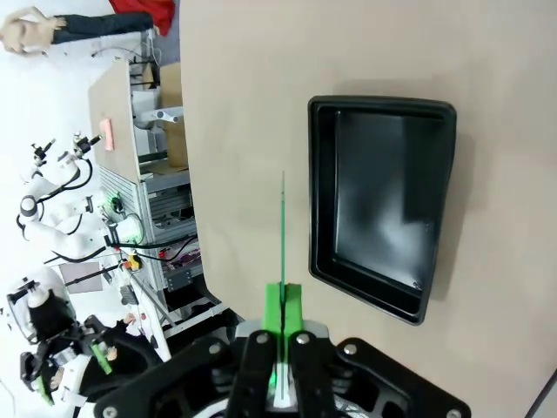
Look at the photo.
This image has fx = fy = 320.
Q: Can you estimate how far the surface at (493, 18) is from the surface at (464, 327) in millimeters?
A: 264 mm
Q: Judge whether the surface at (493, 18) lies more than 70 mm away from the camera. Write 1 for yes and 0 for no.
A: 1
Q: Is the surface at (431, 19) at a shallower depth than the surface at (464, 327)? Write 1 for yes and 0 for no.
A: 1
